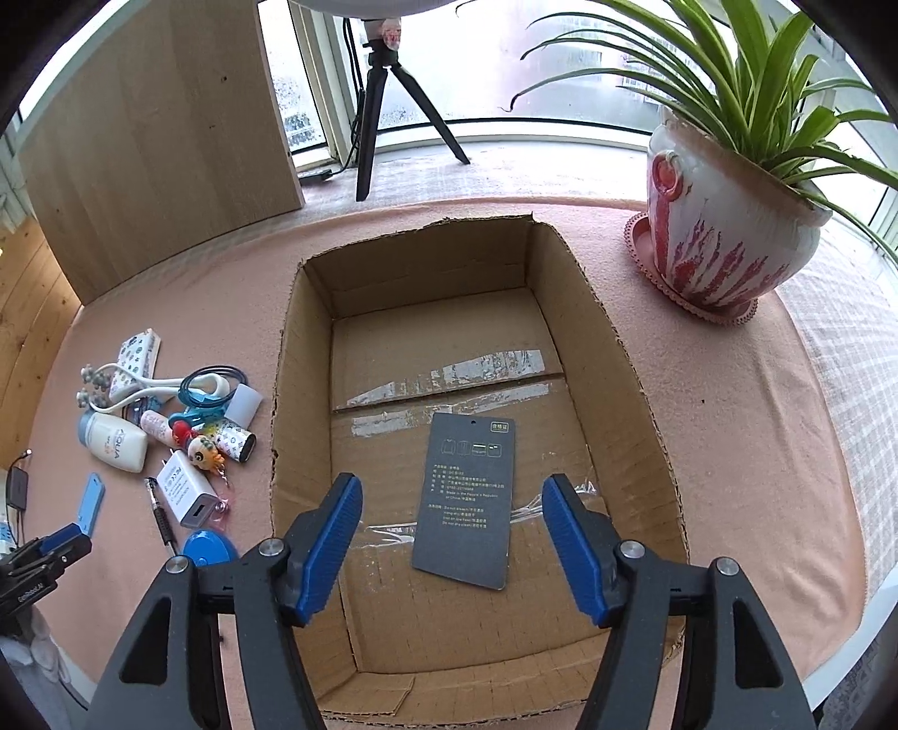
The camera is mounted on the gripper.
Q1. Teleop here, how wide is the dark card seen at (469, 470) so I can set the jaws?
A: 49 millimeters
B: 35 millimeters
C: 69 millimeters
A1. A

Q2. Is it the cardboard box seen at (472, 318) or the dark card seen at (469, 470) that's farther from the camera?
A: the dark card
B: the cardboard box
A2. B

